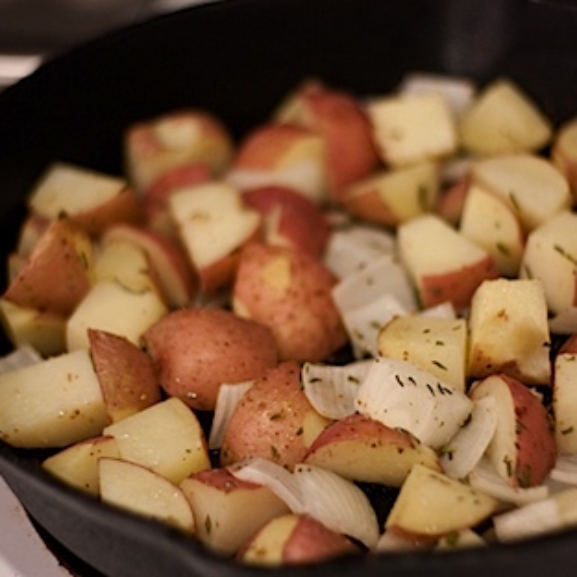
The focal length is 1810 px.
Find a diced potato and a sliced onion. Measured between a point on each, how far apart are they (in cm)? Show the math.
Diced potato: pixel (45, 402), depth ≈ 55.5 cm
Sliced onion: pixel (317, 496), depth ≈ 51.4 cm
Gap across the image ≈ 8.6 cm
Depth gap = 55.5 - 51.4 = 4.1 cm
Total distance = sqrt(gap across the image^2 + depth gap^2) = sqrt(8.6^2 + 4.1^2) = 9.5 cm
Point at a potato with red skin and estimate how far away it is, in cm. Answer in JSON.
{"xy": [208, 354], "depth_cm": 56.5}
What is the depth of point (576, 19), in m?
0.644
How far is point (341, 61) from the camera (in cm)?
67.9
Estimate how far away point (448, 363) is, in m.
0.552
